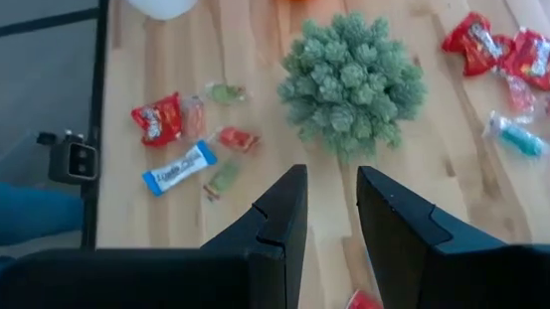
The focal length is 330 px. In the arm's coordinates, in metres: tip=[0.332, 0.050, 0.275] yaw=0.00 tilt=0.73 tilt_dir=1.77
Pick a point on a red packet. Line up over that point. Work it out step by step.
Red packet: pixel (157, 115)
Spot straight below the gripper: (362, 229)
Offset right in the picture ≈ -0.263 m
Offset up in the picture ≈ 0.145 m
Picture right, in the arm's axes = (cos(yaw), sin(yaw)) = (cos(0.00), sin(0.00)) = (1.000, 0.000)
Picture up, in the arm's axes = (-sin(yaw), cos(yaw)) = (0.000, 1.000)
Move = offset right * picture right + offset up * picture up = -0.263 * (1.000, 0.000) + 0.145 * (0.000, 1.000) = (-0.263, 0.145) m
New position = tip + move = (0.332, 0.050) + (-0.263, 0.145) = (0.069, 0.195) m
Distance to move = sqrt((-0.263)^2 + 0.145^2) = 0.300 m
Lined up to begin with (within 0.02 m)? 0.300 >= 0.02, so no
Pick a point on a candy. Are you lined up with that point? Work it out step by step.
Candy: pixel (162, 178)
Spot straight below the gripper: (362, 229)
Offset right in the picture ≈ -0.243 m
Offset up in the picture ≈ 0.060 m
Picture right, in the arm's axes = (cos(yaw), sin(yaw)) = (cos(0.00), sin(0.00)) = (1.000, 0.000)
Picture up, in the arm's axes = (-sin(yaw), cos(yaw)) = (0.000, 1.000)
Move = offset right * picture right + offset up * picture up = -0.243 * (1.000, 0.000) + 0.060 * (0.000, 1.000) = (-0.243, 0.060) m
New position = tip + move = (0.332, 0.050) + (-0.243, 0.060) = (0.089, 0.110) m
Distance to move = sqrt((-0.243)^2 + 0.060^2) = 0.250 m
Lined up (within 0.02 m)? 0.250 >= 0.02, so no
